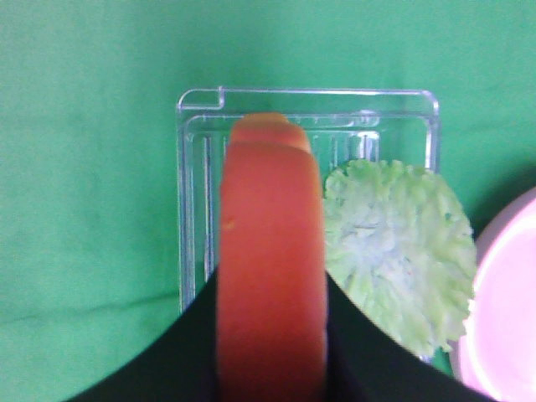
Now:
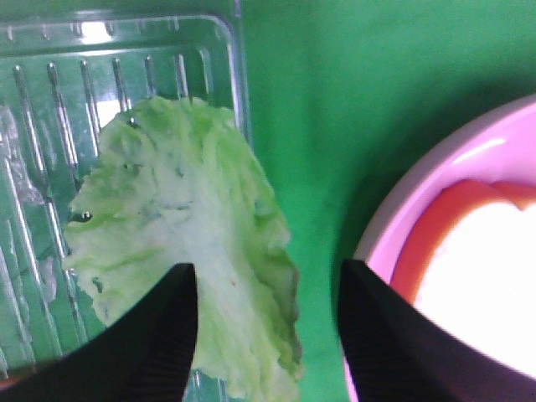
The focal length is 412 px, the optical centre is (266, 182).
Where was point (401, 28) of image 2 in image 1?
[489, 131]
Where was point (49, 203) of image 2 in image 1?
hidden
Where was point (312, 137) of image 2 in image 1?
hidden
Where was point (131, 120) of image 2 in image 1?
[345, 171]
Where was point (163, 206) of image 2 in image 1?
[355, 226]
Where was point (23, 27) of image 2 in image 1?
[295, 118]
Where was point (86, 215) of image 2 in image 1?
hidden
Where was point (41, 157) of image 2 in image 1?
hidden
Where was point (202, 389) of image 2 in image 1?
hidden
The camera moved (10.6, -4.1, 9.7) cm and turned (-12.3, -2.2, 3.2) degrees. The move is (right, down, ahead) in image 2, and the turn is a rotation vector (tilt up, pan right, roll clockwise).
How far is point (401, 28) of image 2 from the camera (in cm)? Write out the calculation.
In image 1: (489, 131)
Lens distortion: small
Without the rotation = (489, 131) rotated by (12.3, 2.2, -3.2) degrees = (517, 21)
Parallax in x = 517 - 401 = 116 px
Pixels from centre = 517 - 266 = 251 px
Depth = (focal length × move right - pixels from centre × move ahead) / parallax = (412 × 10.6 - 251 × 9.7) / 116 = (4367.2 - 2434.7) / 116 = 1932.5 / 116 = 16.7 cm
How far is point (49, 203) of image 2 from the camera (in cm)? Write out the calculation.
In image 1: hidden, so can't triangulate
Depth by eye ≈ 15.9 cm
